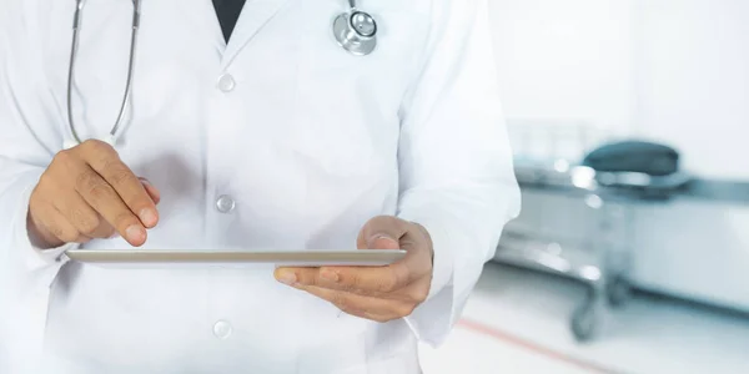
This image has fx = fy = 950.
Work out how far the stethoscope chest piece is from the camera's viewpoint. The camera sees the stethoscope chest piece at a depth of 84.9 centimeters.
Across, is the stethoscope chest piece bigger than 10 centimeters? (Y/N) N.
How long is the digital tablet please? In the real world, the longest dimension of the digital tablet is about 23.3 centimeters.
